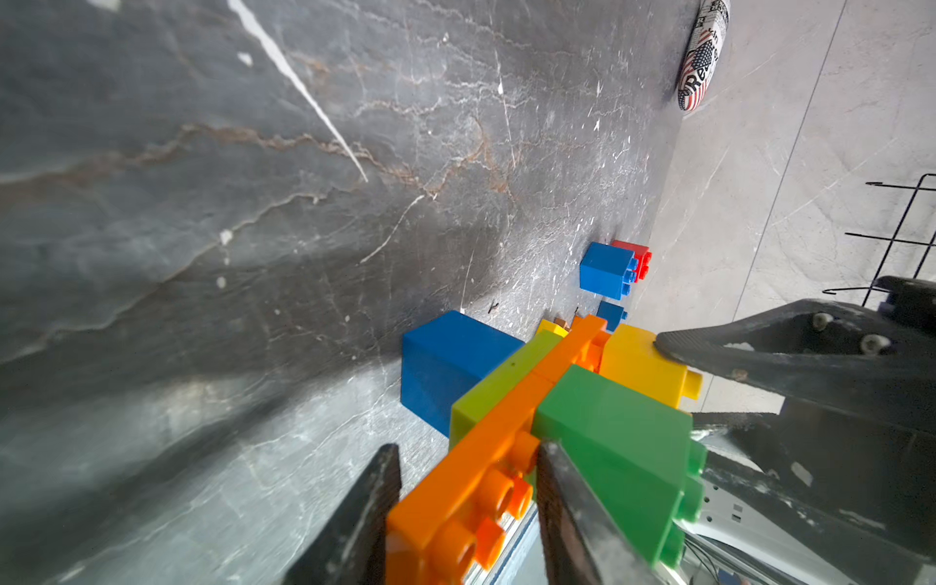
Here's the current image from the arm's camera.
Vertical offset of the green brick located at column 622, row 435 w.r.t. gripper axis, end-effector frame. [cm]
1.6 cm up
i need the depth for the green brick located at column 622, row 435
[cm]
8.5 cm
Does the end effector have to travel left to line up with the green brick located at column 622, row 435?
no
